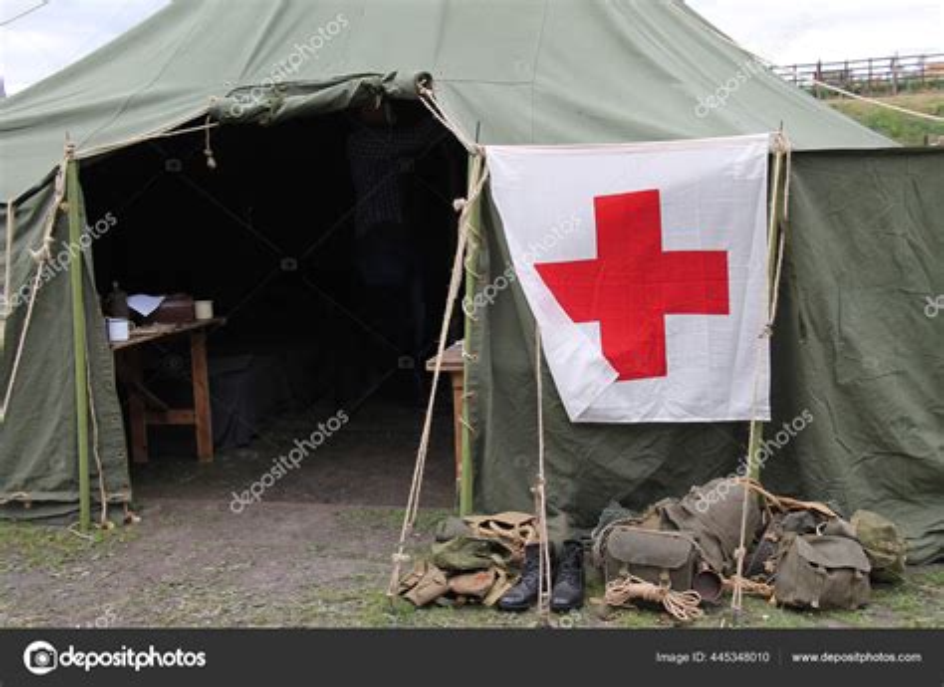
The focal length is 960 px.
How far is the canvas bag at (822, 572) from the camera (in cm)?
320.5
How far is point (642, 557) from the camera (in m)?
3.250
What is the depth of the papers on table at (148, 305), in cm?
486.3
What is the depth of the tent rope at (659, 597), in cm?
318.8
